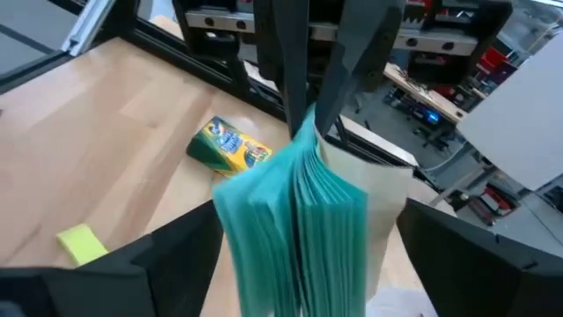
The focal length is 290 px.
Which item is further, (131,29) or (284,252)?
(131,29)

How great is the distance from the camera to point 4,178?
0.757ft

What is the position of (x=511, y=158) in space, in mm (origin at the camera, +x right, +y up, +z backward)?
(344, 2, -424)

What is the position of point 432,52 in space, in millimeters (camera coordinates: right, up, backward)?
(90, 65, -170)

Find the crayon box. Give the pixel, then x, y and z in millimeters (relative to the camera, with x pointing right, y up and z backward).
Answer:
[227,146], at (-71, 17, -364)

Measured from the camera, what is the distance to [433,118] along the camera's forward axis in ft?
12.95

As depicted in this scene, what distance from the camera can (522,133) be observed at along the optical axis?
413 millimetres

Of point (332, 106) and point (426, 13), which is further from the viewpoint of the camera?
point (426, 13)

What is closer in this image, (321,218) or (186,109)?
(321,218)

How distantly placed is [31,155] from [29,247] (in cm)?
9.3

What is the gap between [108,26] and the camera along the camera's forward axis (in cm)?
44.4

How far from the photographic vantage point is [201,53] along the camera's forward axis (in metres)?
0.19

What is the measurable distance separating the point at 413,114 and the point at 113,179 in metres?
4.29

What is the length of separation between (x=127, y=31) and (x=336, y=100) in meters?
0.47

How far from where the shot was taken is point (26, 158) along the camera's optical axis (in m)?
0.25

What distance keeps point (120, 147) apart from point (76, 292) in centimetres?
31.1

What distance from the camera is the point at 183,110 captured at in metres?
0.42

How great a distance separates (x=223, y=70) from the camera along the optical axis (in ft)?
1.70
